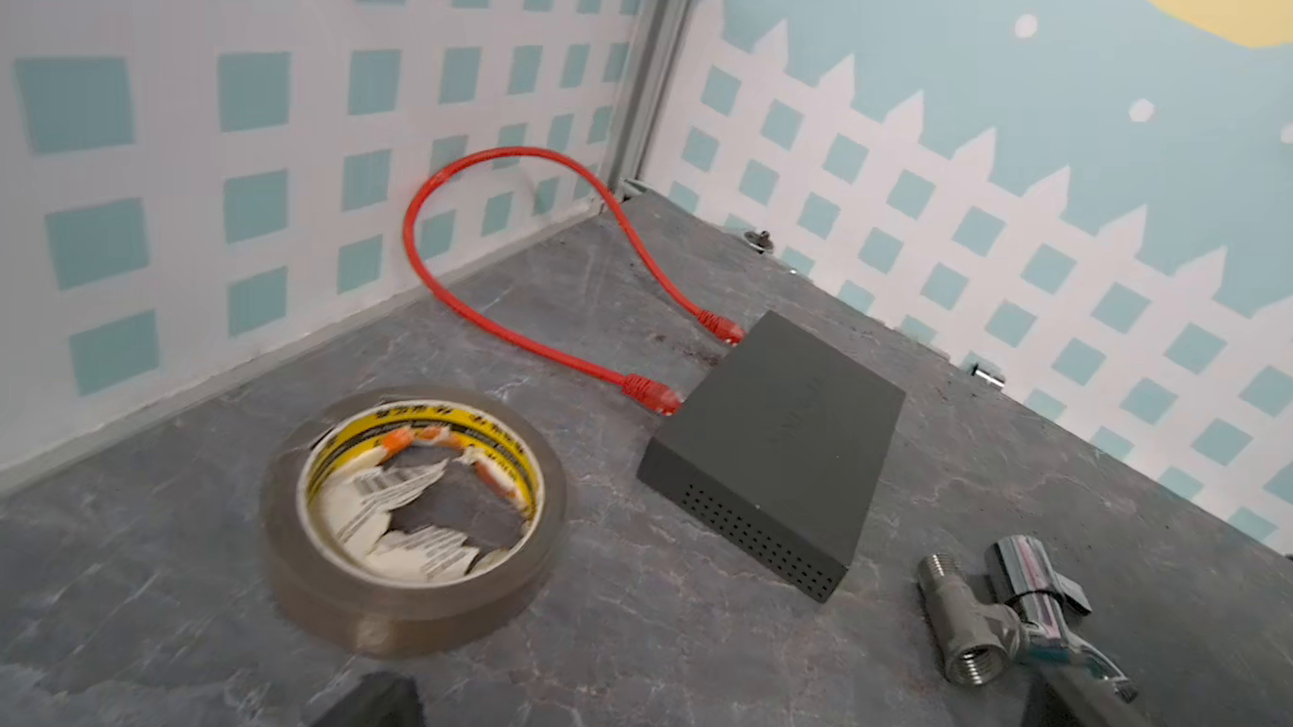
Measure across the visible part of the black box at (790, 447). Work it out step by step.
True span: about 9.9 cm
Edge pixels: (699, 386), (870, 502)
Span in the image = sqrt((870 - 699)^2 + (502 - 386)^2) = 207 px
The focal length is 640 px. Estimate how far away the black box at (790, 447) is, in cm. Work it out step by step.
Depth = focal length * true span / span in the image = 640 * 9.9 / 207 = 30.6 cm
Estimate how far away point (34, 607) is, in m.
0.173
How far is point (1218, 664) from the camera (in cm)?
35.7
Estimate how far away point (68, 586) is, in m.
0.180
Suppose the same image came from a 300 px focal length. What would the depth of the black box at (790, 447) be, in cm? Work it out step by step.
Depth = focal length * true span / span in the image = 300 * 9.9 / 207 = 14.3 cm
